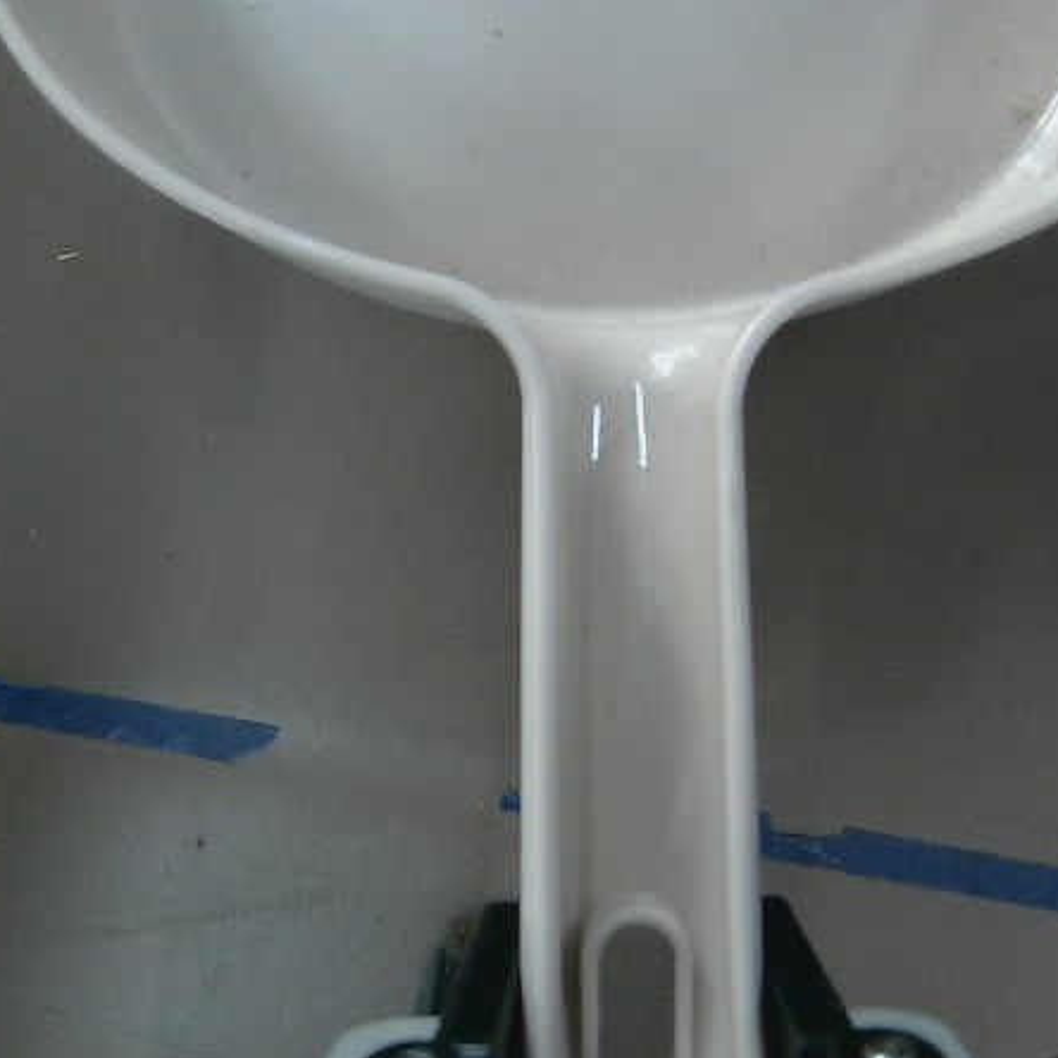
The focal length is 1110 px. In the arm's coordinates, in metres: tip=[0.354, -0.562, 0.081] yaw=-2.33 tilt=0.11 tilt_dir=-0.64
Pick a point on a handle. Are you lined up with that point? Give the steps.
Handle: pixel (639, 823)
Going straight down, the gripper lands at: (627, 969)
Error right in the image ≈ 0.003 m
Error up in the image ≈ 0.020 m
Image right, in the arm's axes = (cos(yaw), sin(yaw)) = (cos(-2.33), sin(-2.33)) = (-0.688, -0.725)
Image up, in the arm's axes = (-sin(yaw), cos(yaw)) = (0.725, -0.688)
Move = error right × image right + error up × image up = 0.003 × (-0.688, -0.725) + 0.020 × (0.725, -0.688) = (0.012, -0.016) m
New position = tip + move = (0.354, -0.562) + (0.012, -0.016) = (0.366, -0.578) m
Length of the move = √(0.012² + (-0.016)²) = 0.02000 m
Lined up (within 0.02 m)? 0.02000 ≥ 0.02, so no
